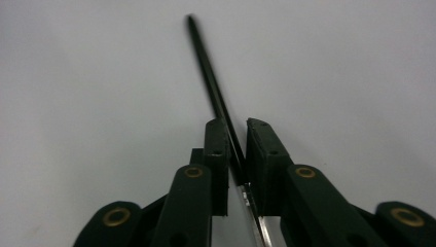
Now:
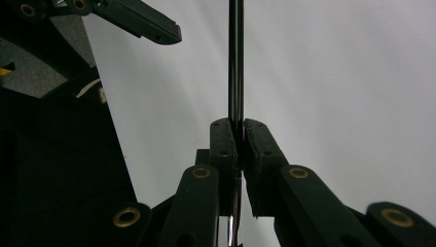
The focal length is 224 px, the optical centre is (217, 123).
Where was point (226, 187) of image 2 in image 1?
on the gripper
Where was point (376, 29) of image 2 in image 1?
[327, 11]
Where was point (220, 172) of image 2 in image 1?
on the gripper
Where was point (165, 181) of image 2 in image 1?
out of view
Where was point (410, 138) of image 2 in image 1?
[410, 175]
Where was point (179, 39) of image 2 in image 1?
moved
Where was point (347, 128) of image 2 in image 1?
hidden
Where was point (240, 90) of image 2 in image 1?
moved
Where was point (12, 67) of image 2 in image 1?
out of view
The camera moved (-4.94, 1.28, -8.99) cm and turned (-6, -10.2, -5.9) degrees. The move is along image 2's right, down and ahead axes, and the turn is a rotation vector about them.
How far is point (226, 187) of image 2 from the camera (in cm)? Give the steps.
Match in image 1: it moves with the camera, so can't triangulate
Depth by eye: about 7.7 cm
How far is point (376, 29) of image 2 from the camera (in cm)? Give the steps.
Match in image 1: (327, 11)
Lens distortion: small
Without the rotation = (327, 11) rotated by (6, 10.2, 5.9) degrees = (406, -20)
Disparity in y = -20 - 29 = -49 px
Pixels from centre = -20 - 123 = -143 px
Depth = (focal length * move down - pixels from centre * move ahead) / disparity = (224 * 1.28 - (-143) * (-8.99)) / (-49) = (286.72 - 1285.57) / (-49) = -998.85 / (-49) = 20.4 cm
